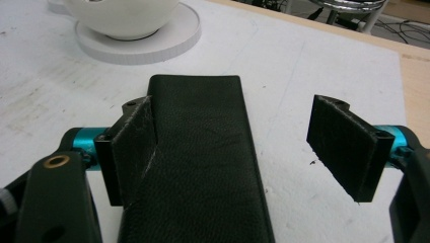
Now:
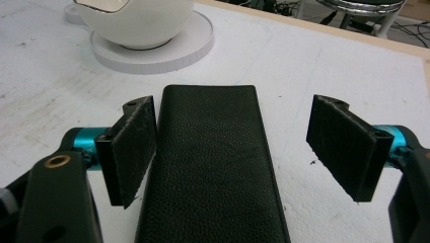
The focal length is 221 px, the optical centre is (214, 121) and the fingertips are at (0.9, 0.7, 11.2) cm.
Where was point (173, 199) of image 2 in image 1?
[158, 183]
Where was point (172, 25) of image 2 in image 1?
[160, 16]
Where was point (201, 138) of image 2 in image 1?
[186, 125]
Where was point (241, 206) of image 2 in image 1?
[224, 188]
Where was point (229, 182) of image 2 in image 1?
[213, 166]
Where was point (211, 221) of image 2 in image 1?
[195, 202]
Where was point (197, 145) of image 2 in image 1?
[182, 132]
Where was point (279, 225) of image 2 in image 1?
[260, 205]
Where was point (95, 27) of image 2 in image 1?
[80, 17]
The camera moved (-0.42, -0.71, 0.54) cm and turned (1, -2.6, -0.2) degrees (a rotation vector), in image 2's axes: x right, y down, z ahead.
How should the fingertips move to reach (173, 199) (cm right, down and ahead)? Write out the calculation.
In image 1: (158, 183)
Lens distortion: small
Corrected for the turn = (158, 183) rotated by (-1, 2.6, 0.2) degrees = (168, 186)
Shift in y = 186 - 199 = -13 px
Pixels from centre = 186 - 121 = 65 px
Depth = (focal length · move down - pixels from centre · move ahead) / shift = (221 · (-0.71) - 65 · 0.54) / (-13) = (-156.91 - 35.1) / (-13) = -192.01 / (-13) = 14.8 cm
Right of the camera = (x - centre x) · depth / focal length = (173 - 214) · 14.8 / 221 = -2.7 cm
Down from the camera = (y - centre y) · depth / focal length = (199 - 121) · 14.8 / 221 = 5.2 cm
Offset = (right, down, depth) - fingertips = (-2.7, 5.2, 14.8) - (0.9, 0.7, 11.2) = (-3.6, 4.5, 3.6) cm
Between the fingers? no
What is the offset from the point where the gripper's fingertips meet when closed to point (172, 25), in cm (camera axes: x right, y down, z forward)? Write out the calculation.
In image 1: (160, 16)
Lens distortion: small
Corrected for the turn = (160, 16) rotated by (-1, 2.6, 0.2) degrees = (171, 22)
Shift in y = 22 - 25 = -3 px, too small to triangulate
Depth by eye ≈ 24.4 cm
Right of the camera = (x - centre x) · depth / focal length = (172 - 214) · 24.4 / 221 = -4.6 cm
Down from the camera = (y - centre y) · depth / focal length = (25 - 121) · 24.4 / 221 = -10.6 cm
Offset = (right, down, depth) - fingertips = (-4.6, -10.6, 24.4) - (0.9, 0.7, 11.2) = (-5.5, -11.3, 13.2) cm
Between the fingers? no
